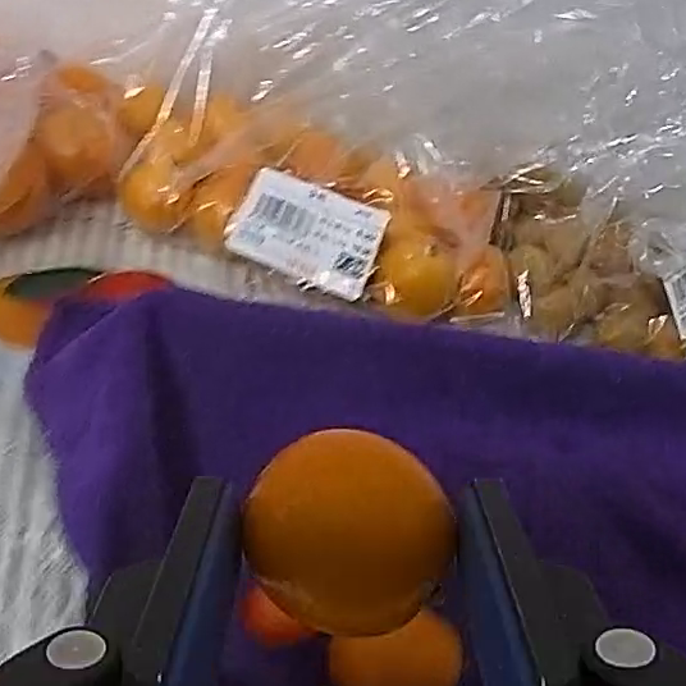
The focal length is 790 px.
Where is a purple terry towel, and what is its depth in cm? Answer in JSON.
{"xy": [682, 488], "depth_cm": 29.3}
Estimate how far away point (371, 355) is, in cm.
26.7
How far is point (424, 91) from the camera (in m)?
0.34
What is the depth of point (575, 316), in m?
0.33
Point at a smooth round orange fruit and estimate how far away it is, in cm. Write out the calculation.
Position in the image: (348, 529)
Endpoints: (260, 474), (434, 587)
Size in pixels = √((434 − 260)² + (587 − 474)²) = 207 px
Actual size ≈ 3.1 cm
Depth = focal length × actual size / size in pixels = 790 × 3.1 / 207 = 11.8 cm
